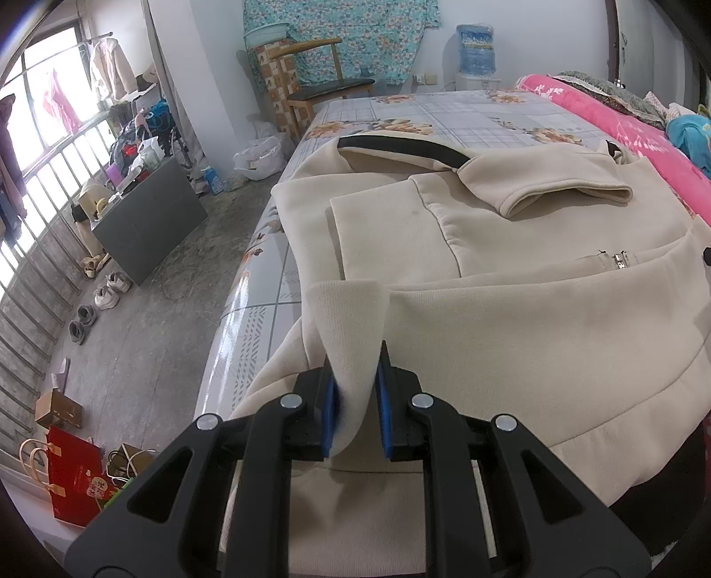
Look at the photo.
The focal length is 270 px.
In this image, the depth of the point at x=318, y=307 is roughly 10.5 centimetres.
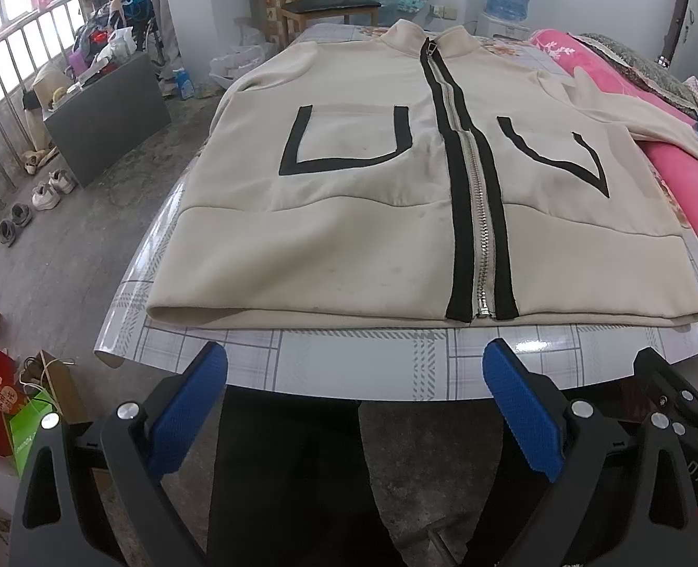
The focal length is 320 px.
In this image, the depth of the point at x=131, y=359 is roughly 17.6 centimetres.
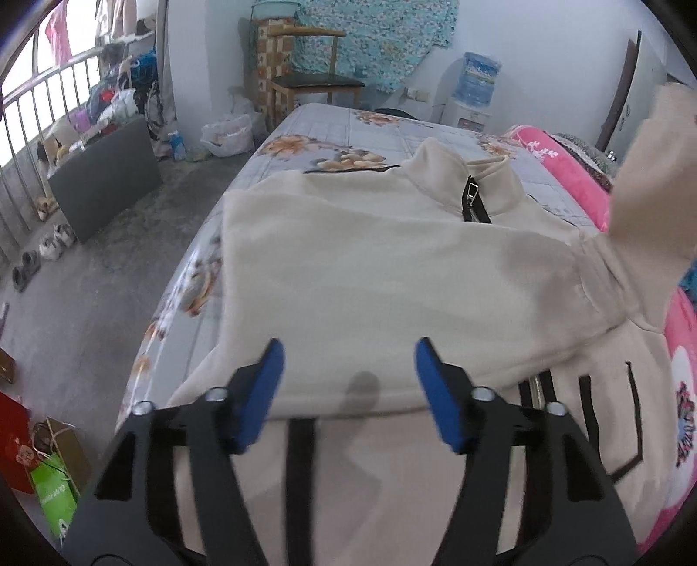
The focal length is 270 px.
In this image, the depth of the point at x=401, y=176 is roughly 28.8 centimetres.
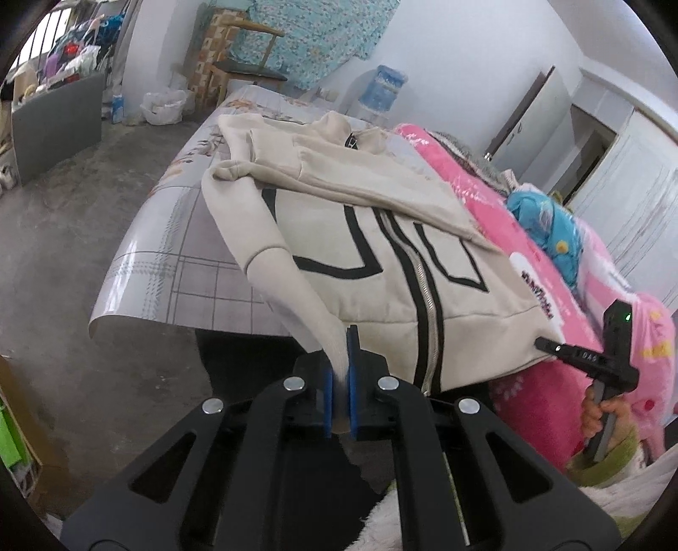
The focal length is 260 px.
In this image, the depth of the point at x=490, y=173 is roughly 98.7 centimetres.
